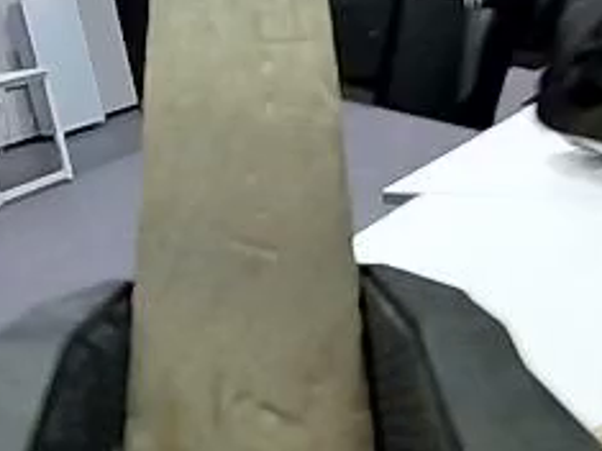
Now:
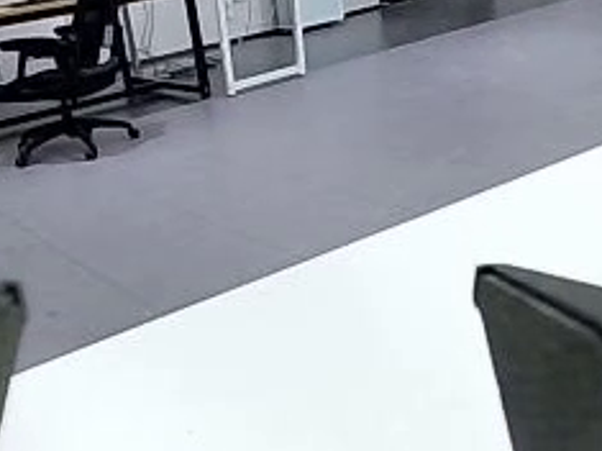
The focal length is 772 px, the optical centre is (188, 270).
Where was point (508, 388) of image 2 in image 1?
on the gripper
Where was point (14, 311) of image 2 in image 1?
on the gripper
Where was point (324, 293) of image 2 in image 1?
out of view
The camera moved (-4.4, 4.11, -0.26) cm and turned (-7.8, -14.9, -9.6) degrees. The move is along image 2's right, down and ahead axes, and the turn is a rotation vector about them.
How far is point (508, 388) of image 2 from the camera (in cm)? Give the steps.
Match in image 1: it moves with the camera, so can't triangulate
Estimated depth ≈ 9.1 cm
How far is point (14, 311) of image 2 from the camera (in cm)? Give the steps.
Match in image 1: it moves with the camera, so can't triangulate
Estimated depth ≈ 9.6 cm
